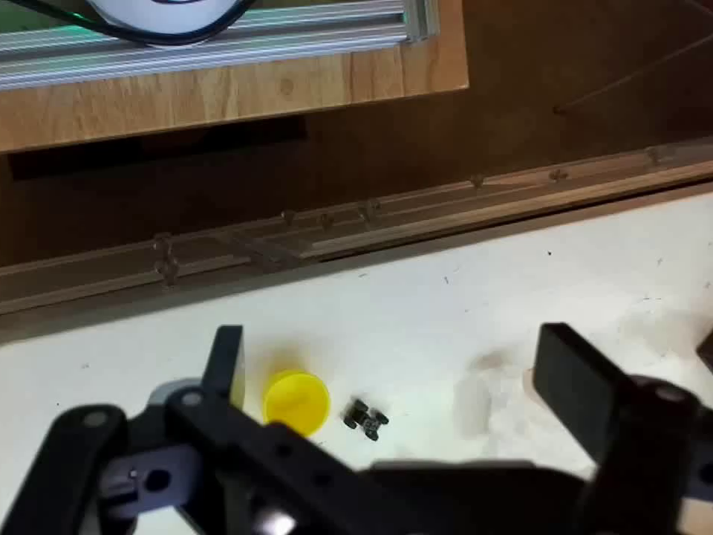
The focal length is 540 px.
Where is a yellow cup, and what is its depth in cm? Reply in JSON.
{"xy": [298, 394], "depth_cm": 48.2}
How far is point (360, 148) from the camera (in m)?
1.350
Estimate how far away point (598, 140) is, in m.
1.522
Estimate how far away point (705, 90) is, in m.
1.587
